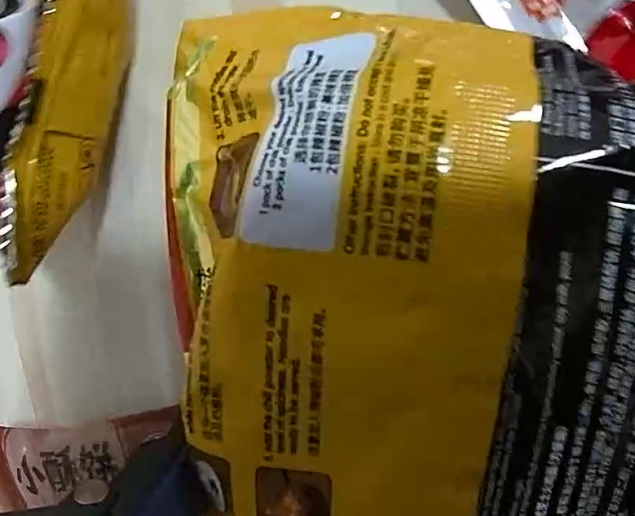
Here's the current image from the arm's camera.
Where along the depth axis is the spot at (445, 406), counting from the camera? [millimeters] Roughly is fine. 68
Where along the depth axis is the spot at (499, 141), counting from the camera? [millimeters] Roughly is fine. 62
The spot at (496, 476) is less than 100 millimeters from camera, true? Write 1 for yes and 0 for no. 1
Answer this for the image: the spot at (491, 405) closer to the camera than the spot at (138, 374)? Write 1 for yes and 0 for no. 1
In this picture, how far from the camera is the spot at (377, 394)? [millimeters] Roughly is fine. 70
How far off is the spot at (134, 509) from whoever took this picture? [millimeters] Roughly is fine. 71
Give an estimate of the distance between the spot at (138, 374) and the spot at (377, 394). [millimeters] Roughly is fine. 83
